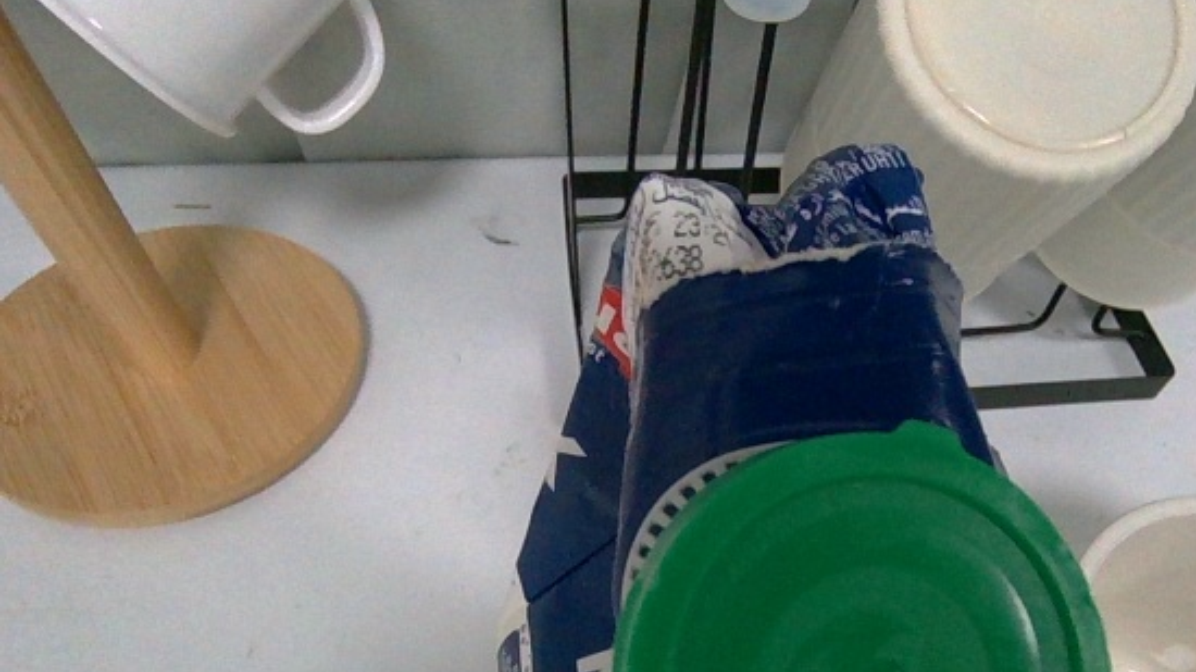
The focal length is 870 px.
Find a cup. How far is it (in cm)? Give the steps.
Location: (201, 5)
Edge pixels: (68, 25), (379, 25)
Span in the image = 379 - 68 = 311 px
Real span: about 7.7 cm
Distance from the camera = focal length * real span / span in the image = 870 * 7.7 / 311 = 21.5 cm
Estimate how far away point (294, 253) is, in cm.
32.0
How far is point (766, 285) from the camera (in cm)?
7.4
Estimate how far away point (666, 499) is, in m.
0.070
